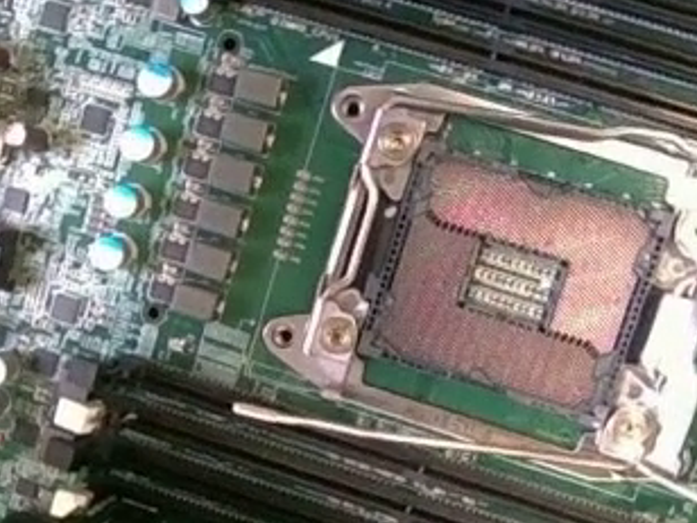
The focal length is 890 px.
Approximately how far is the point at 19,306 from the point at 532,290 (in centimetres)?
12.5

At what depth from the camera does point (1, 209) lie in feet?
0.72

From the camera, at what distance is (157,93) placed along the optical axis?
20.6 cm

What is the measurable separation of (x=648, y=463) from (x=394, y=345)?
62 millimetres

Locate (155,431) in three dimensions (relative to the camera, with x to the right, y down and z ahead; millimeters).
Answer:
(-47, 41, 212)

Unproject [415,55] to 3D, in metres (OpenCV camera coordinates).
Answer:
(0.015, -0.047, 0.209)

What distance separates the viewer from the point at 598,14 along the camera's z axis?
0.669ft

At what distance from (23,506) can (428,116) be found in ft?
0.46

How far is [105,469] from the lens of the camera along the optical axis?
207mm

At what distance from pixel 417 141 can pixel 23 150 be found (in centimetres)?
9.6

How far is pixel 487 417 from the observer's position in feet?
0.68

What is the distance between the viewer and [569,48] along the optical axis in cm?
20.4

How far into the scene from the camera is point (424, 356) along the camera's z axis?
20.7 centimetres

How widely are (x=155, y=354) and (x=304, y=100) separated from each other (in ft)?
0.23

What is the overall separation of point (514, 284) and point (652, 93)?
51 millimetres

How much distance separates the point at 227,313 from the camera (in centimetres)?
21.4

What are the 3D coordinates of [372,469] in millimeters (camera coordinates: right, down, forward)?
(6, 50, 210)

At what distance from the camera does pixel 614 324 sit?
0.667 ft
